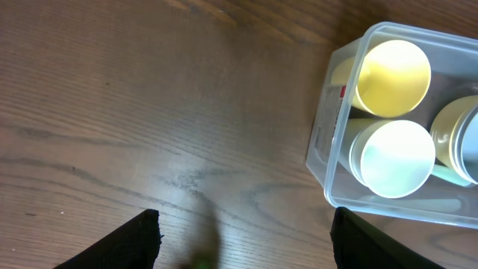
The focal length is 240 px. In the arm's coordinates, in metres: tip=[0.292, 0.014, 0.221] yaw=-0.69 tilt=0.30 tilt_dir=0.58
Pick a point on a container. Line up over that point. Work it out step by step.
Container: at (450, 49)
Spot straight below the gripper: (224, 130)
Error right in the image ≈ 0.225 m
Error up in the image ≈ 0.096 m
Image right, in the arm's axes = (cos(yaw), sin(yaw)) = (cos(-0.69), sin(-0.69)) = (0.771, -0.637)
Image up, in the arm's axes = (-sin(yaw), cos(yaw)) = (0.637, 0.771)
Move = error right * image right + error up * image up = 0.225 * (0.771, -0.637) + 0.096 * (0.637, 0.771) = (0.235, -0.069) m
Goal = tip + move = (0.292, 0.014) + (0.235, -0.069) = (0.527, -0.055) m
Length of the move = sqrt(0.235^2 + (-0.069)^2) = 0.245 m
Lined up before moving (within 0.02 m)? 0.245 >= 0.02, so no
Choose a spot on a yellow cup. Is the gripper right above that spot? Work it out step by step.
Yellow cup: at (396, 72)
Spot straight below the gripper: (224, 130)
Error right in the image ≈ 0.191 m
Error up in the image ≈ 0.076 m
Image right, in the arm's axes = (cos(yaw), sin(yaw)) = (cos(-0.69), sin(-0.69)) = (0.771, -0.637)
Image up, in the arm's axes = (-sin(yaw), cos(yaw)) = (0.637, 0.771)
Move = error right * image right + error up * image up = 0.191 * (0.771, -0.637) + 0.076 * (0.637, 0.771) = (0.196, -0.063) m
Goal = tip + move = (0.292, 0.014) + (0.196, -0.063) = (0.488, -0.049) m
Length of the move = sqrt(0.196^2 + (-0.063)^2) = 0.206 m
Lined up (within 0.02 m)? 0.206 >= 0.02, so no
